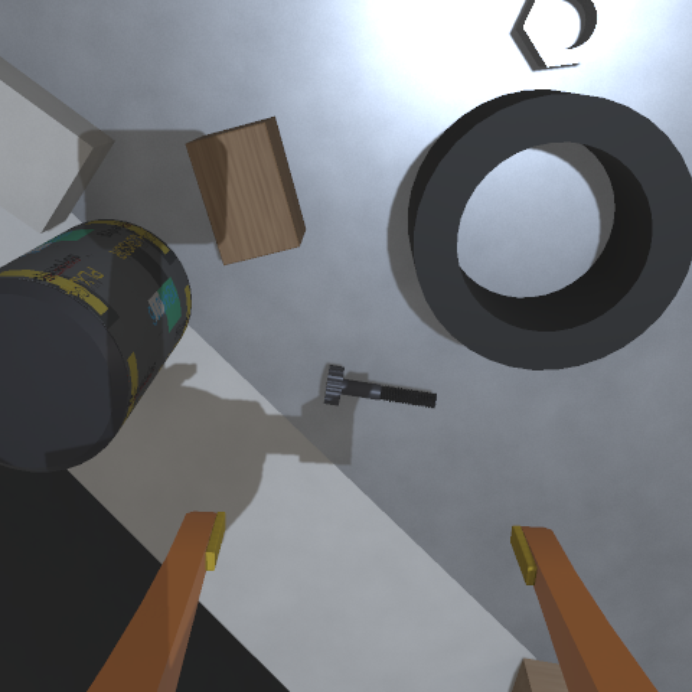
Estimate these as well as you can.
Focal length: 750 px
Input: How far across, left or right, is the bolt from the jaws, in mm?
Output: right by 9
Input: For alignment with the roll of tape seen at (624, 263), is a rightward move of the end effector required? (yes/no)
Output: yes
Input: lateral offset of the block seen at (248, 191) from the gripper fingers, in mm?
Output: left by 45
